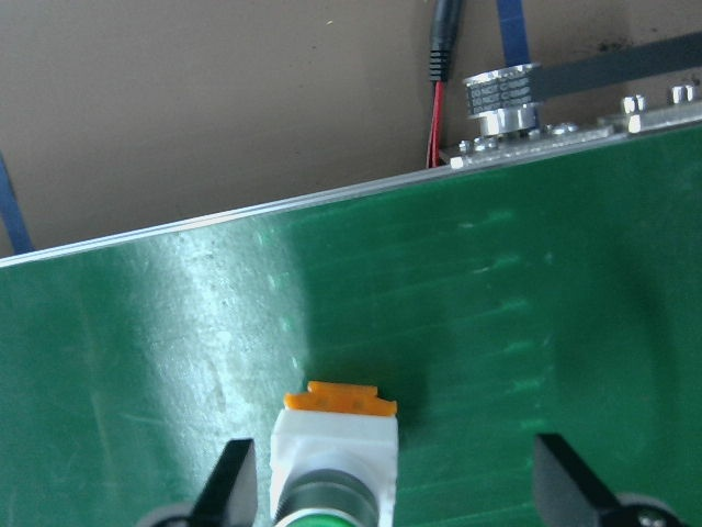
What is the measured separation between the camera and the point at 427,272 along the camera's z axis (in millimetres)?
165

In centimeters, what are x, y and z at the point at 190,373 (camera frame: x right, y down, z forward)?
(-5.9, 4.0, 18.1)

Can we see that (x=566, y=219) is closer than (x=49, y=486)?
Yes

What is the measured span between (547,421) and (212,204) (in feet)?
0.548

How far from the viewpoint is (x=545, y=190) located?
0.156 metres

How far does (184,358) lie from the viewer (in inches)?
7.07

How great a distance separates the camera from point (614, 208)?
0.156 m

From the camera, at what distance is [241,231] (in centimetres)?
16.6

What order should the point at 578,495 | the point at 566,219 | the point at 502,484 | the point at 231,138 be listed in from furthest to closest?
the point at 231,138, the point at 502,484, the point at 566,219, the point at 578,495

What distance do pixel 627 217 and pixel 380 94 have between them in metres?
0.112

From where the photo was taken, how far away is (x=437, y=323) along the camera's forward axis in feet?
0.556

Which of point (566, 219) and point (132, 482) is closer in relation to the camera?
point (566, 219)

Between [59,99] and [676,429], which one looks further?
[59,99]

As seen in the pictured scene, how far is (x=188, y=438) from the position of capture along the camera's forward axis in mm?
187

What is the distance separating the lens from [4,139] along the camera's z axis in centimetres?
23.4

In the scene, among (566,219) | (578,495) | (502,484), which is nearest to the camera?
(578,495)

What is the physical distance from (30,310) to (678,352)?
22.2cm

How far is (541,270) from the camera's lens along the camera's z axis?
0.163 meters

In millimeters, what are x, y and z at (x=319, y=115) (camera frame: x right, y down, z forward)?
(-16, -64, 222)

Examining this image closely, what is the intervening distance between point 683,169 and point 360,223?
0.099 metres

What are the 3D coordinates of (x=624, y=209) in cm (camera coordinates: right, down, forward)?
(8.3, -1.7, 15.6)

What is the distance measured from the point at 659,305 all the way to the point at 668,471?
61 mm

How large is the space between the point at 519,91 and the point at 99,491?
213mm
